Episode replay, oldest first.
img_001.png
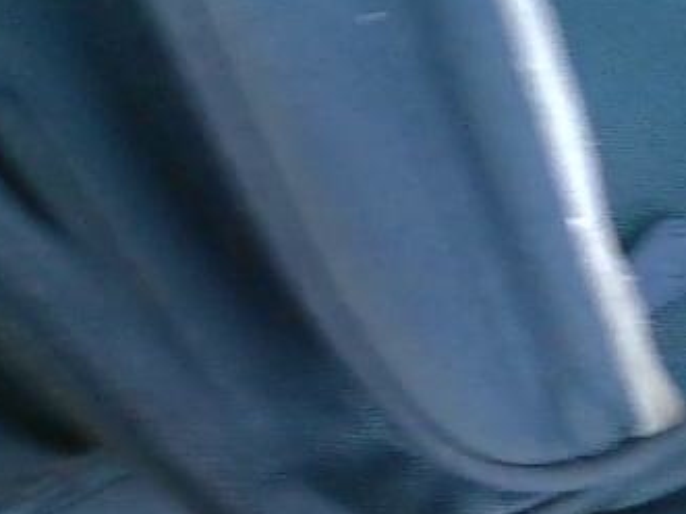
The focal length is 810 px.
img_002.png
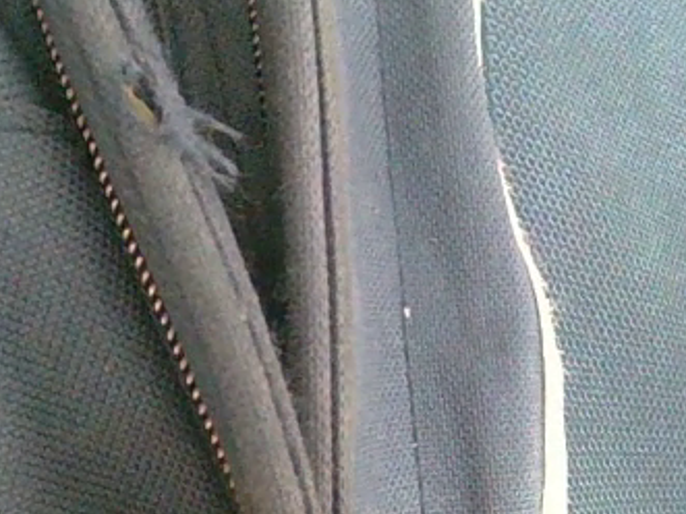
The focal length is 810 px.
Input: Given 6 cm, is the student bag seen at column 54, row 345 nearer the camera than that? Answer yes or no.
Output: No
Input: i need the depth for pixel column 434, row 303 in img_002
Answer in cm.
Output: 11
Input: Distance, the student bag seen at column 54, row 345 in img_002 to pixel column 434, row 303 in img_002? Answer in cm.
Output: 5
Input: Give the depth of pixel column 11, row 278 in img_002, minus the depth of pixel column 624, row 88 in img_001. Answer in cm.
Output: -6
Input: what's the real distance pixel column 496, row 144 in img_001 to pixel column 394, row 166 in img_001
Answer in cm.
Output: 2
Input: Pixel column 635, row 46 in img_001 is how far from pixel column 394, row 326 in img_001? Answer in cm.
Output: 7
